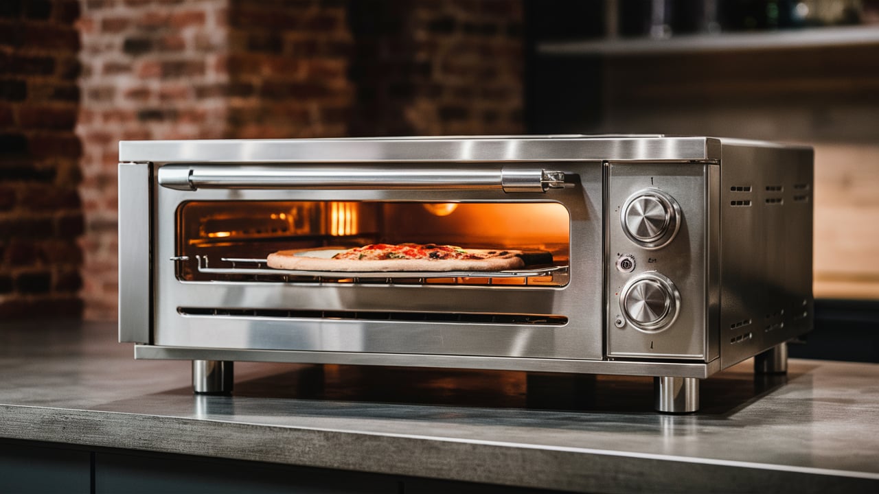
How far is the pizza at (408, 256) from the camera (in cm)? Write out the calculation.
Endpoints: (266, 260), (551, 256)
Actual size ≈ 26.3 cm
Size in the image = √((551 − 266)² + (260 − 256)²) = 285 px
Focal length ≈ 2150 px
Depth = focal length × actual size / size in the image = 2150 × 26.3 / 285 = 198.4 cm
